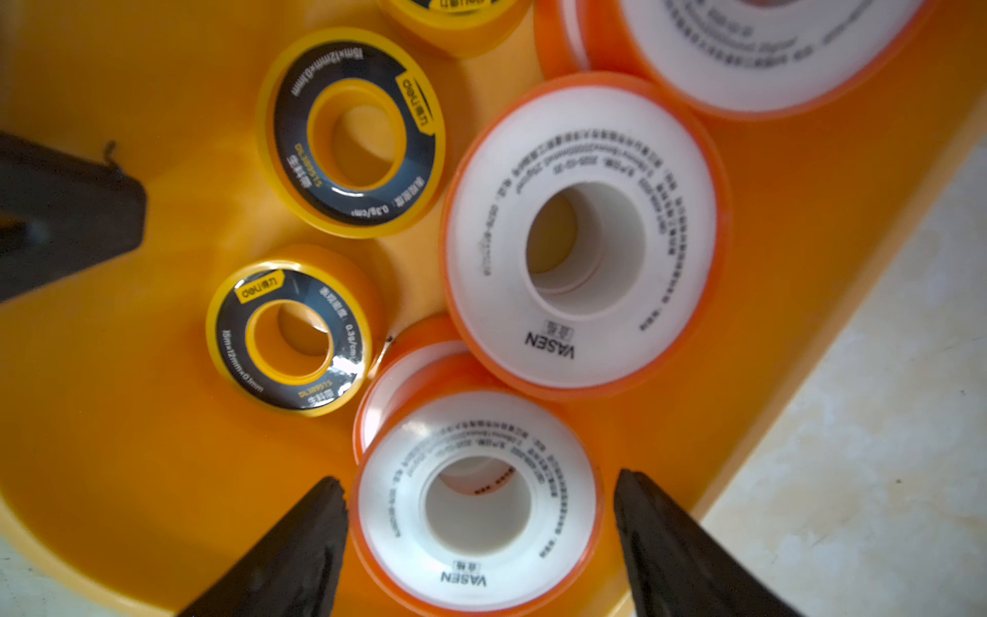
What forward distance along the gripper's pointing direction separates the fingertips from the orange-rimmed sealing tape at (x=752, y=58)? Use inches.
1.1 in from the fingertips.
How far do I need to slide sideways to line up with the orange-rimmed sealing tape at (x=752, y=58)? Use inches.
Best guess: 2.3 in right.
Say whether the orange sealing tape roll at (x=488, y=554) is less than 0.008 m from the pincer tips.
No
